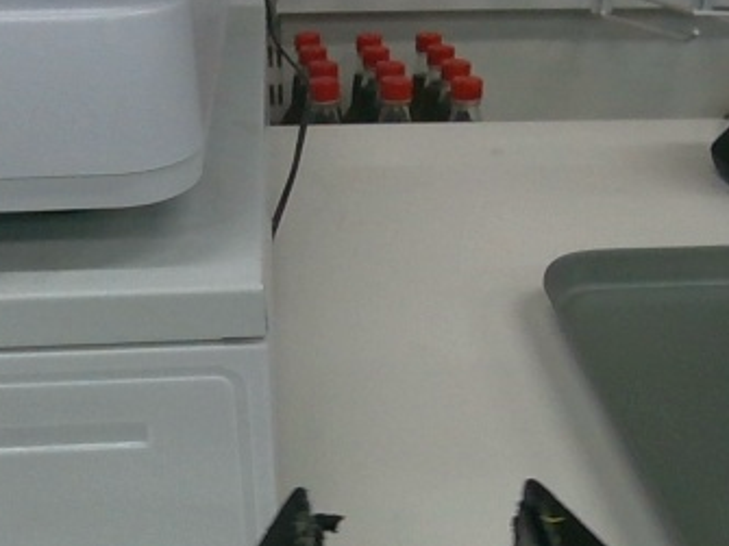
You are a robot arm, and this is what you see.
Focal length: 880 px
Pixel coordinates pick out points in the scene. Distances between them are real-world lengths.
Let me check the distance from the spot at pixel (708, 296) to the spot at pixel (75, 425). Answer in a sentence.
The spot at pixel (708, 296) and the spot at pixel (75, 425) are 32.4 cm apart.
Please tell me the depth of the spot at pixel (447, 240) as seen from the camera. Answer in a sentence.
From where the picture was taken, the spot at pixel (447, 240) is about 50.2 cm away.
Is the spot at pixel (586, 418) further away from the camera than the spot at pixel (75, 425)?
yes
